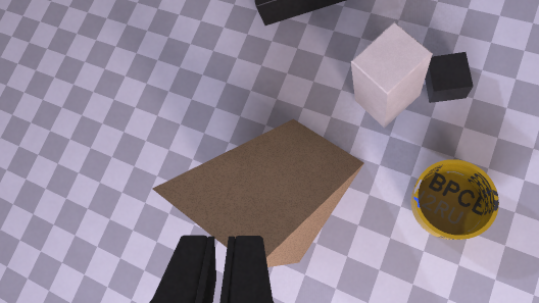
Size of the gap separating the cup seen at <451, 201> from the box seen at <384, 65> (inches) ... 1.6
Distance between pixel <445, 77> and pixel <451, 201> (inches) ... 3.2
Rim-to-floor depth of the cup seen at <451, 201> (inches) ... 1.2
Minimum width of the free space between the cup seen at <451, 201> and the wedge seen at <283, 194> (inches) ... 1.4
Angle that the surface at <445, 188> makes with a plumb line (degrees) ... 90
